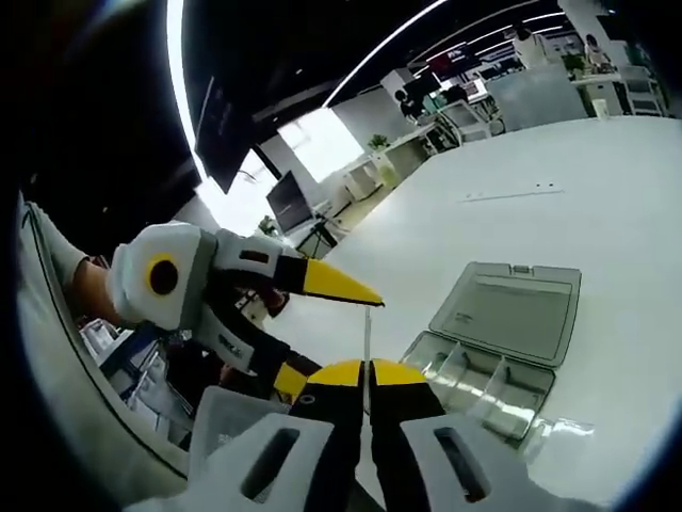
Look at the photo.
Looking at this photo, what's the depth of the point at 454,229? 0.456 metres.
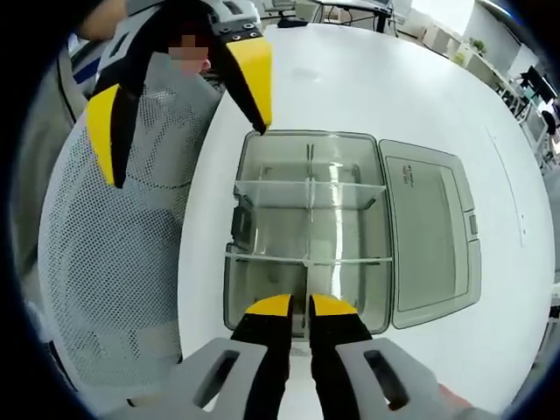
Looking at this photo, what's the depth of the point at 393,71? 0.259 metres.
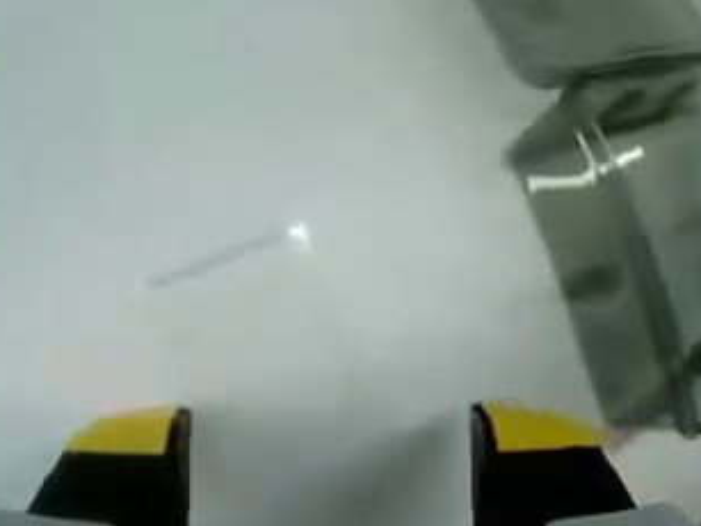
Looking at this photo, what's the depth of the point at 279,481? 0.130 metres.
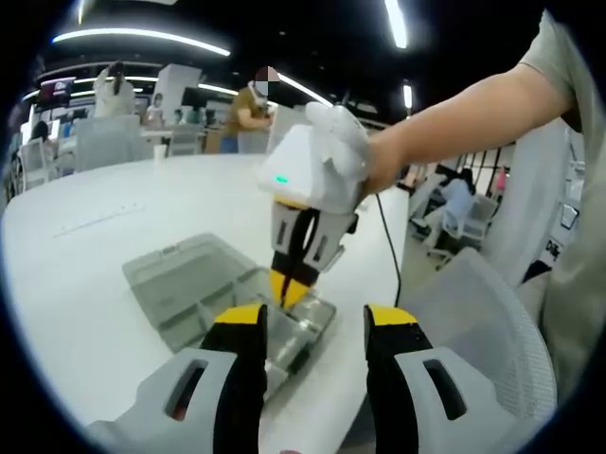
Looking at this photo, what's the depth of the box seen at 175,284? 0.207 metres.
